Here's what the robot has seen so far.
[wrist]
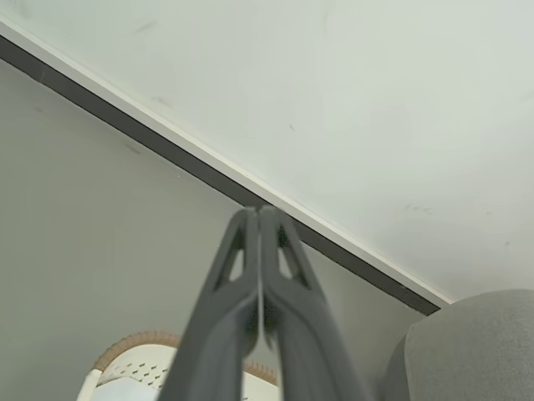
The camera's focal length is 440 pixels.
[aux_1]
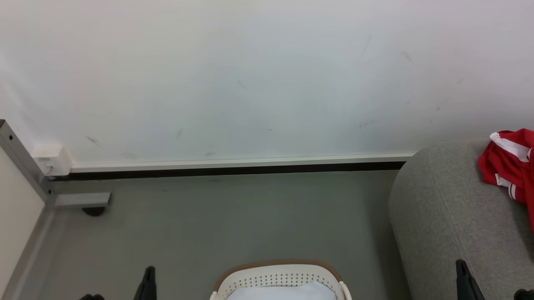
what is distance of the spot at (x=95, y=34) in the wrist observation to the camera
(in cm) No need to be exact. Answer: Somewhere near 68 cm.
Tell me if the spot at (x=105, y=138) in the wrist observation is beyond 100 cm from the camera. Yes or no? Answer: No
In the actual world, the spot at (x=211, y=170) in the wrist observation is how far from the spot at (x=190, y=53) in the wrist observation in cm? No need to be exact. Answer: Approximately 22 cm.
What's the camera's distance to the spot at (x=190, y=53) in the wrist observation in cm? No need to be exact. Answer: I'd say 69 cm.
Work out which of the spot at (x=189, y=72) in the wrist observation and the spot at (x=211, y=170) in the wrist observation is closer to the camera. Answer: The spot at (x=189, y=72) in the wrist observation is nearer the lens.
